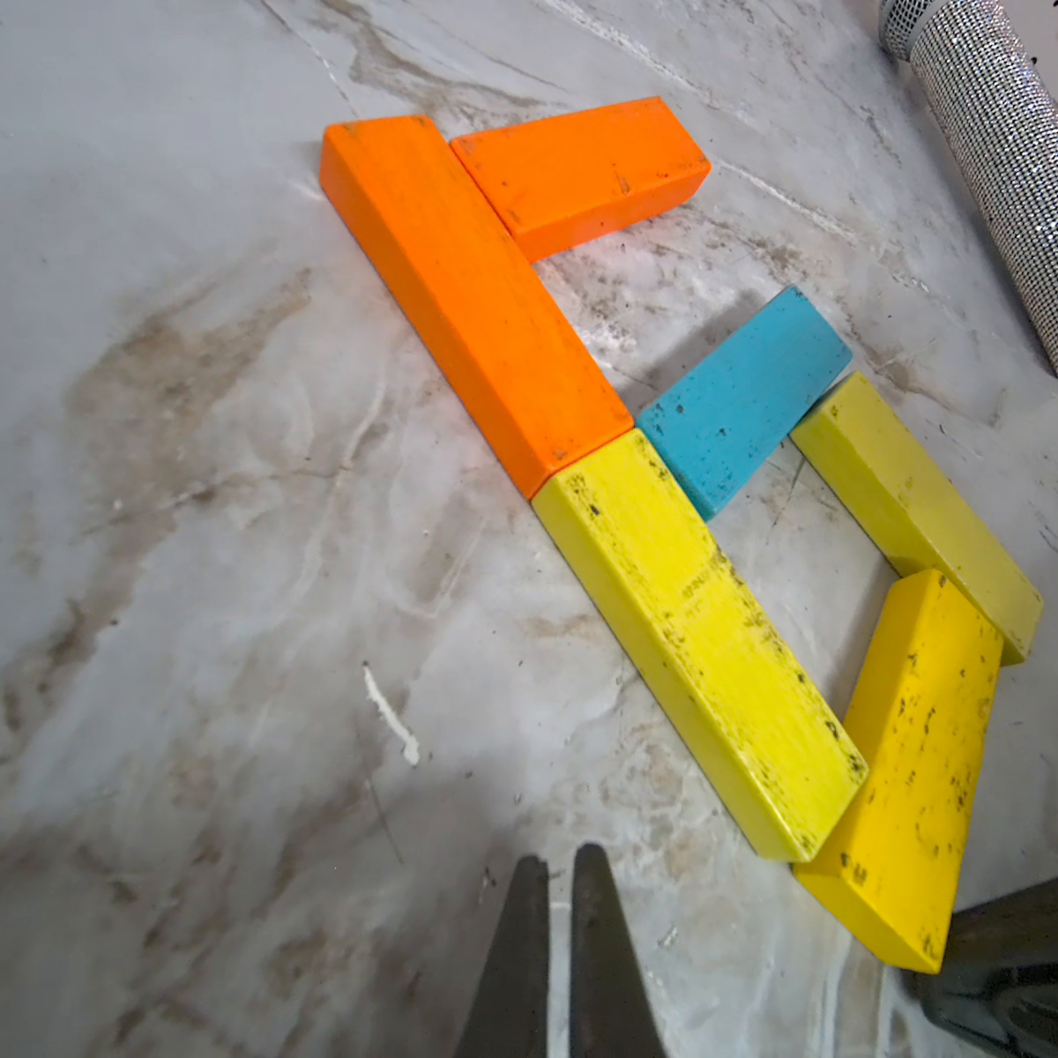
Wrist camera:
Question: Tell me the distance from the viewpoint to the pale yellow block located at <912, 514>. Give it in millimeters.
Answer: About 173mm.

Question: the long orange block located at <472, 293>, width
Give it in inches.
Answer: Probably around 1.2in.

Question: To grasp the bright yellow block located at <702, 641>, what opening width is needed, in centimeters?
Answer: Best guess: 3.1cm.

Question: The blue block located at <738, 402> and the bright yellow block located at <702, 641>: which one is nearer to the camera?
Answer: Pretty sure it's the bright yellow block.

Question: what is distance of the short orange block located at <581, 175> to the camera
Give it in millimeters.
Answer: The short orange block located at <581, 175> sits about 162mm away.

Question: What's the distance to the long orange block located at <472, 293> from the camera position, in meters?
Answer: Estimated at 0.132m.

